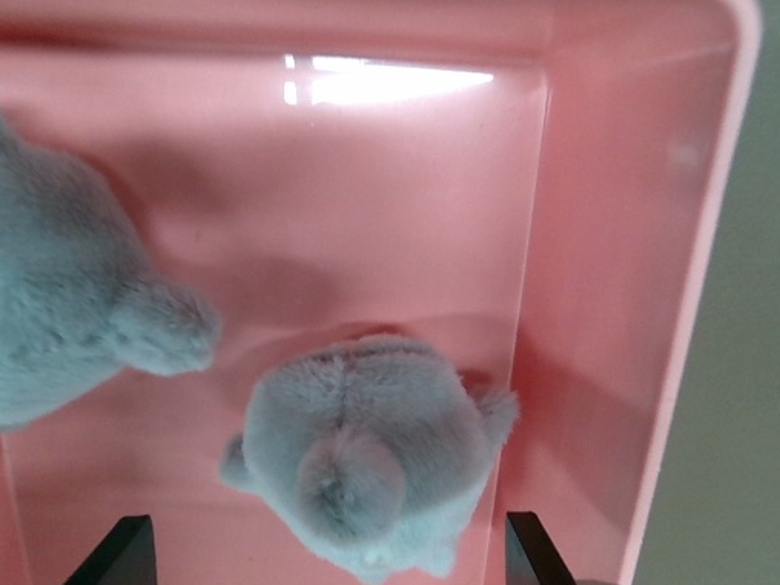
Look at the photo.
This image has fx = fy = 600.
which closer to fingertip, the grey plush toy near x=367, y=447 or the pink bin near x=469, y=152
grey plush toy
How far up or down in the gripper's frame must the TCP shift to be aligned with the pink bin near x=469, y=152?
up by 4.3 inches
